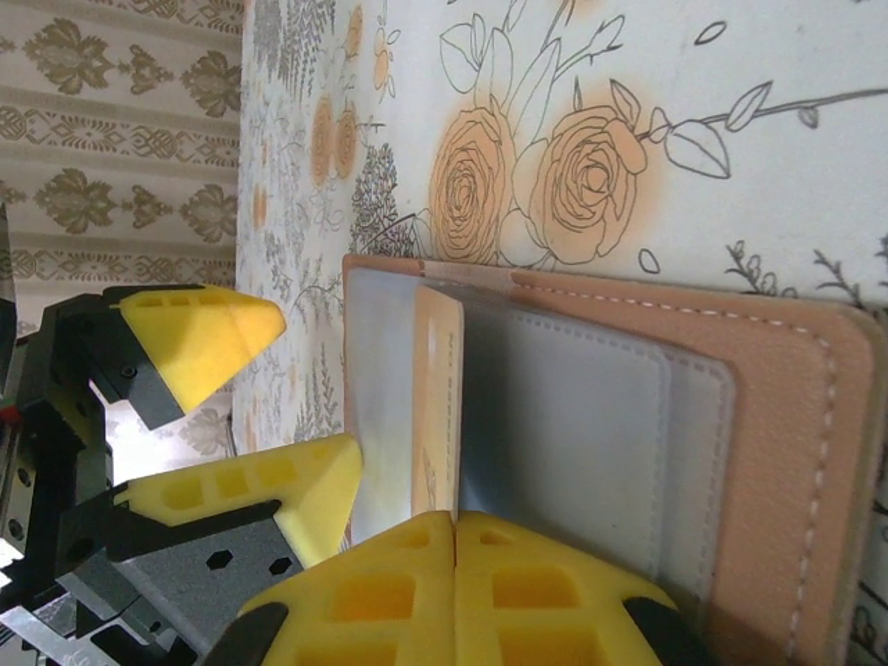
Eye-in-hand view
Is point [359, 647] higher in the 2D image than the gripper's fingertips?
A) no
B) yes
A

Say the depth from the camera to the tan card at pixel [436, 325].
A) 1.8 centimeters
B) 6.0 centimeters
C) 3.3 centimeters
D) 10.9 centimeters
D

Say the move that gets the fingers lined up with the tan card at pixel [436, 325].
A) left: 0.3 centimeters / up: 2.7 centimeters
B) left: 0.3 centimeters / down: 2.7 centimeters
A

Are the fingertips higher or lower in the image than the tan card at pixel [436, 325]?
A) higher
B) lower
B

